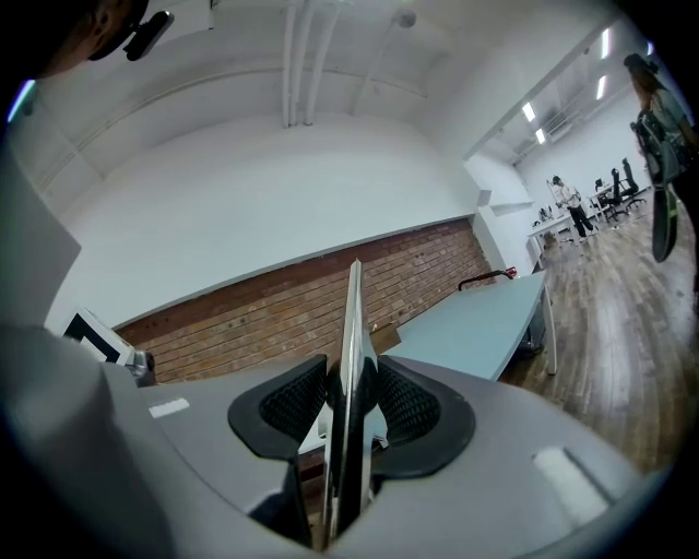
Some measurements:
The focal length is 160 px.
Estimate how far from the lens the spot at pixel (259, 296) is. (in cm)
Depth: 91.2 cm.
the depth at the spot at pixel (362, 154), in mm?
Somewhere near 1298 mm.
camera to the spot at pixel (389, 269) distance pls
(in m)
Approximately 1.224 m.
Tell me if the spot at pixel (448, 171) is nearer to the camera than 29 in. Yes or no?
no
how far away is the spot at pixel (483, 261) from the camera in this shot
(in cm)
I'd say 165.5 cm.
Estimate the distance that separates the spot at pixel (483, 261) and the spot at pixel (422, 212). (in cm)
Estimated: 108.7 cm.
